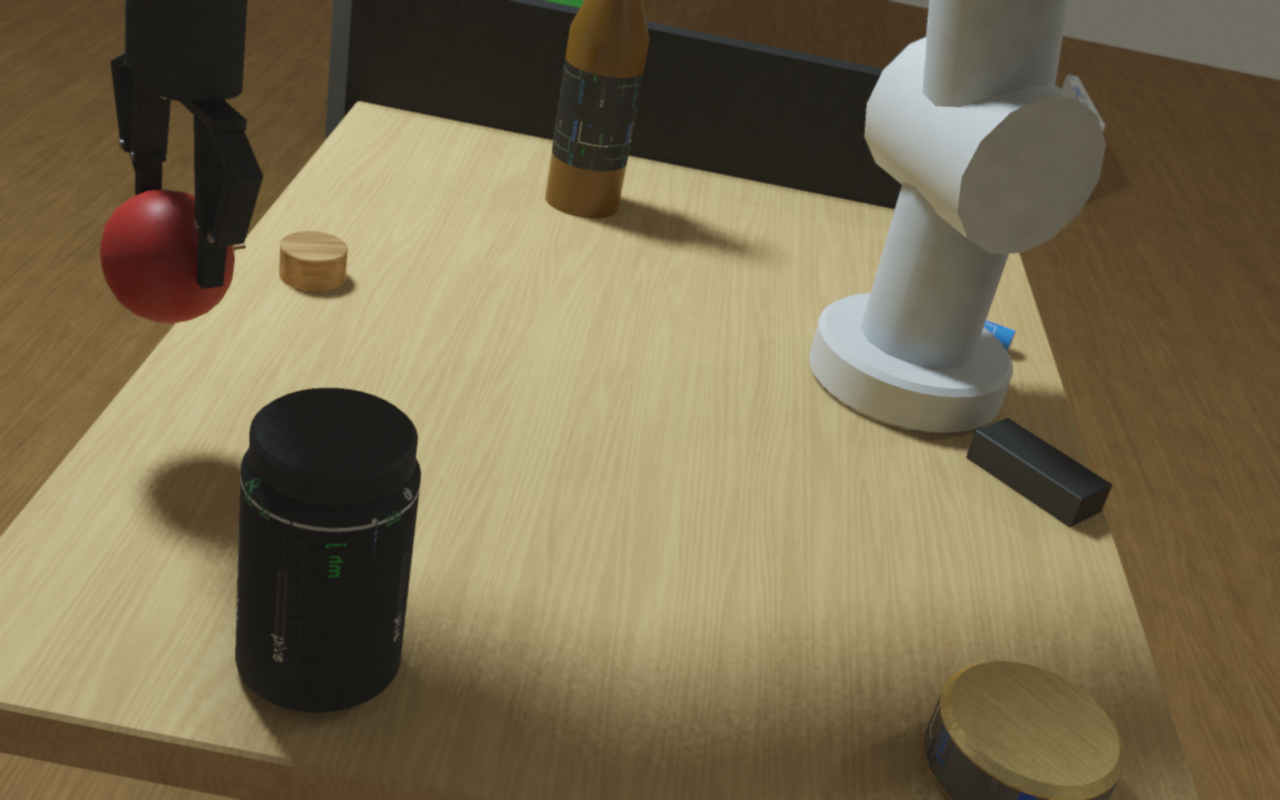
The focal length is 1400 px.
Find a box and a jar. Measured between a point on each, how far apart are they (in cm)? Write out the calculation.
Box: pixel (1039, 472), depth ≈ 84.2 cm
Jar: pixel (325, 548), depth ≈ 55.2 cm
Difference across the image ≈ 36.6 cm
Depth difference = 84.2 - 55.2 = 29.0 cm
Total distance = √(difference across the image² + depth difference²) = √(36.6² + 29.0²) = 46.7 cm
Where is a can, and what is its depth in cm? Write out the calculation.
Location: (1021, 737)
Opposite edges: (926, 730), (1116, 730)
Apparent span = 1116 - 926 = 190 px
Real span ≈ 8.6 cm
Distance from the camera = focal length × real span / apparent span = 1400 × 8.6 / 190 = 63.4 cm
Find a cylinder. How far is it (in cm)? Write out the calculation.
Location: (313, 261)
Opposite edges: (279, 261), (346, 261)
Apparent span = 346 - 279 = 67 px
Real span ≈ 4.3 cm
Distance from the camera = focal length × real span / apparent span = 1400 × 4.3 / 67 = 89.9 cm
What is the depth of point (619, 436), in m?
0.834
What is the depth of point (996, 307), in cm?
108.2
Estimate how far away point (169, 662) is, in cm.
61.7
